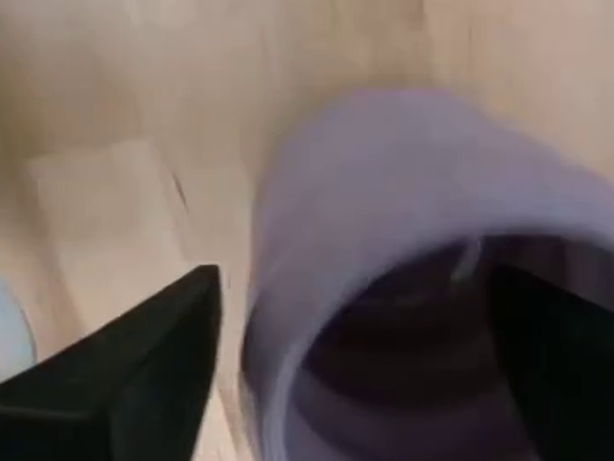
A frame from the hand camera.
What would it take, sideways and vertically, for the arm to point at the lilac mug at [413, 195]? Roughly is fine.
Move 5 millimetres right and 26 millimetres up to align with the lilac mug at [413, 195].
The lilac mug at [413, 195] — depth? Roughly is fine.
The camera is 81 millimetres from the lilac mug at [413, 195].
